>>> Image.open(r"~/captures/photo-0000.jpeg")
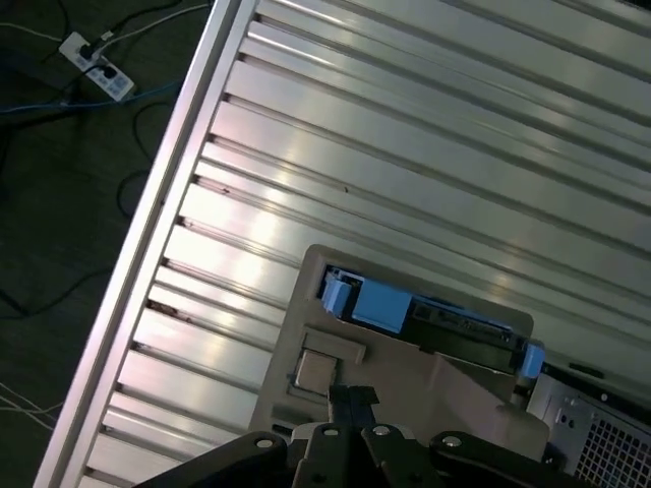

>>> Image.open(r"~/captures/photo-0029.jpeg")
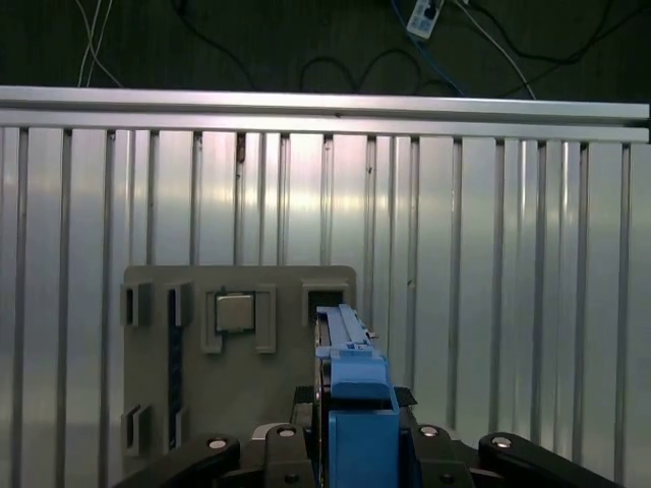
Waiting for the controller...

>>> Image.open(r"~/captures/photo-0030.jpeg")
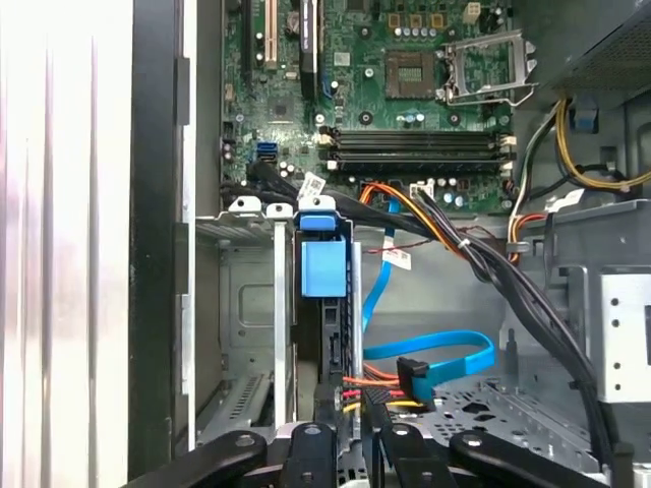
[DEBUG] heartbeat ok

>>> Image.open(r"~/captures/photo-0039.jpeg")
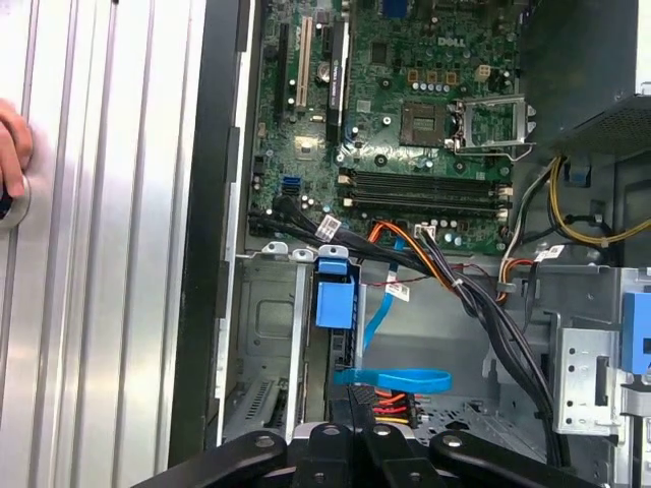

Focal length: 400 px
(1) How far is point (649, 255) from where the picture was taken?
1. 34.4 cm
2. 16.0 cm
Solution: 1. 34.4 cm
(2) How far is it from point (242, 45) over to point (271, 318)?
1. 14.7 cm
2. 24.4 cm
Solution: 2. 24.4 cm
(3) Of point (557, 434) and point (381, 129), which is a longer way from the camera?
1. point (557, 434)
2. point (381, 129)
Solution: 2. point (381, 129)
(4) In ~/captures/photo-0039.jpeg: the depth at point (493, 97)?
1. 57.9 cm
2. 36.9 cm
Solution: 2. 36.9 cm
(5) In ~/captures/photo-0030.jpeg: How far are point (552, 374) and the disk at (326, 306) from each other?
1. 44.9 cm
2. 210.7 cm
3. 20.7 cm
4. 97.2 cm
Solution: 3. 20.7 cm
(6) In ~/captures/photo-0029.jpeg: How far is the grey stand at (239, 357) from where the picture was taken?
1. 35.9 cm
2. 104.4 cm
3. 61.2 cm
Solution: 1. 35.9 cm
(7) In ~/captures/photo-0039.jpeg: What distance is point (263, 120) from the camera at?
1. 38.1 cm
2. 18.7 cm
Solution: 1. 38.1 cm
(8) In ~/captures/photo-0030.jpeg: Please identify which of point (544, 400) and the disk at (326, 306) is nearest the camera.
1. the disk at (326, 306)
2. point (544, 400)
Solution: 1. the disk at (326, 306)
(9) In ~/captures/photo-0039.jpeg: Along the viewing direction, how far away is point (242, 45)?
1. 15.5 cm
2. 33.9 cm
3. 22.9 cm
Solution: 3. 22.9 cm
